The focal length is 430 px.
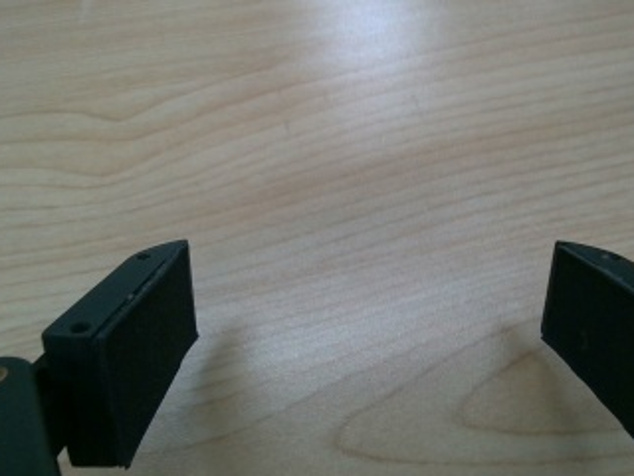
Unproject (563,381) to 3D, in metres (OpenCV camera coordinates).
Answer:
(0.059, 0.034, 0.100)

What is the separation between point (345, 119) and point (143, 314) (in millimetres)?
99

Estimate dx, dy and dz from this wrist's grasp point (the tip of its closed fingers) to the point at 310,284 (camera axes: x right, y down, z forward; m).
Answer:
(-0.015, 0.005, 0.005)

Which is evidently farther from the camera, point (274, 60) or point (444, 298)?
point (274, 60)

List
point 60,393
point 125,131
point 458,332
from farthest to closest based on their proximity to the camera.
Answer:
point 125,131, point 458,332, point 60,393

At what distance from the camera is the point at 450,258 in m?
0.119

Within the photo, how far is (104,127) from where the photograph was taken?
152mm

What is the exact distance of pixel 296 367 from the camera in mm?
107

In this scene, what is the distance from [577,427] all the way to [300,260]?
0.257 feet

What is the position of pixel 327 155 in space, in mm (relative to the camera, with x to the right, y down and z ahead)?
(4, -27, 139)

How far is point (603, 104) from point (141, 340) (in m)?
0.158

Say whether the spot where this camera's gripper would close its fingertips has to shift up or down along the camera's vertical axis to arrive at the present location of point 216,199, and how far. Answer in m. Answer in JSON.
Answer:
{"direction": "up", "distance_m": 0.019}

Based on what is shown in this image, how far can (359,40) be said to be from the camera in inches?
6.54

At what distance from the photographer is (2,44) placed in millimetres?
179

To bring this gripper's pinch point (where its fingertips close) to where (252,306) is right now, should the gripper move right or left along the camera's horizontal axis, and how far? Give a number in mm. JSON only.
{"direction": "left", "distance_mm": 31}

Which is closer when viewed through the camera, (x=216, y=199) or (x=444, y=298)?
(x=444, y=298)

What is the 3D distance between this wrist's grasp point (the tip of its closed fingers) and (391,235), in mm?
16

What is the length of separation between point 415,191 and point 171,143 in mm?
82

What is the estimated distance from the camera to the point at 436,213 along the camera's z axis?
0.414ft

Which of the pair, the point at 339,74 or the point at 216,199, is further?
the point at 339,74

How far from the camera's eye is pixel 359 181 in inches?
5.26

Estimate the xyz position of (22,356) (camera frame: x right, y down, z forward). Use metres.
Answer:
(-0.076, 0.031, 0.114)

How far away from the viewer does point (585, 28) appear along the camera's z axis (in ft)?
0.532

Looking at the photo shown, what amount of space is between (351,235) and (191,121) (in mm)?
71

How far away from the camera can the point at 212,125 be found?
0.488 ft

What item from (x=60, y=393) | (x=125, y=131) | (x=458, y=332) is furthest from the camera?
(x=125, y=131)

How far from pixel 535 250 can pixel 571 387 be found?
0.037m
